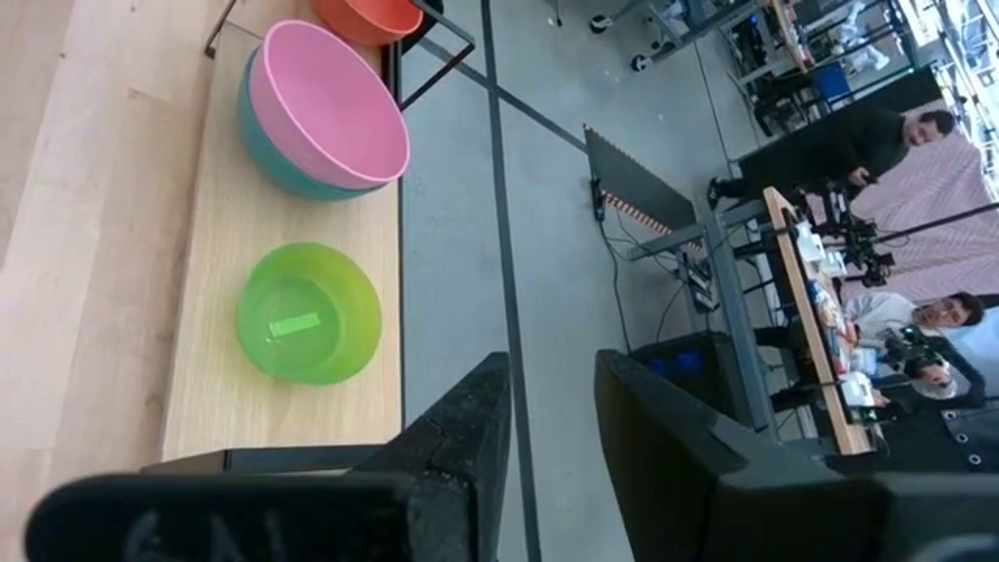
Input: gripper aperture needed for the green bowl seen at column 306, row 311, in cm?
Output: 11.3cm
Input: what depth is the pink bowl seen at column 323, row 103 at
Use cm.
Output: 47.6cm
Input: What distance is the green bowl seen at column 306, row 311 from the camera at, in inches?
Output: 17.6in
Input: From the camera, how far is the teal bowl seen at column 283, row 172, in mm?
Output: 414mm
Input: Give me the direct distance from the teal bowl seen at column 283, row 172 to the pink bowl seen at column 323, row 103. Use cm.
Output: 10.1cm
